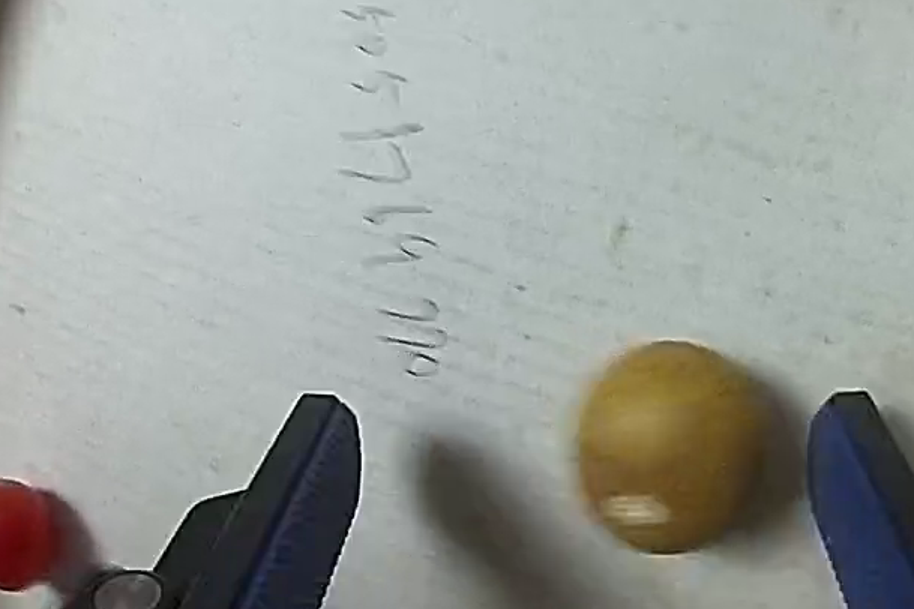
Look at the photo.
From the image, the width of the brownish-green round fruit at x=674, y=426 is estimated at 0.025 m.
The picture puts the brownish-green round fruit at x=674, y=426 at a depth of 0.116 m.
